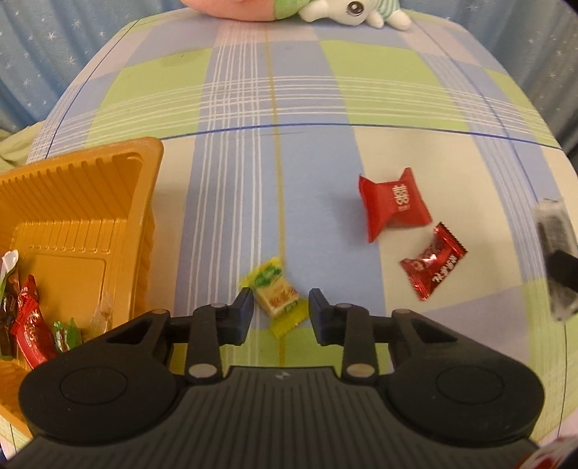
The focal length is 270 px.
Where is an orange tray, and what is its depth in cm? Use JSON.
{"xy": [77, 215], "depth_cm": 19.4}
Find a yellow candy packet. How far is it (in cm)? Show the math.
Pixel: (277, 297)
Endpoints: (256, 267), (296, 325)
Size in the image = sqrt((296 - 256)^2 + (325 - 267)^2) = 70 px
Actual size ≈ 4.6 cm
Distance from the camera = focal length * actual size / size in the image = 270 * 4.6 / 70 = 17.7 cm
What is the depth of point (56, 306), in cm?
16.9
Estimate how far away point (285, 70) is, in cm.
27.4
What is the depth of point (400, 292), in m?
0.17
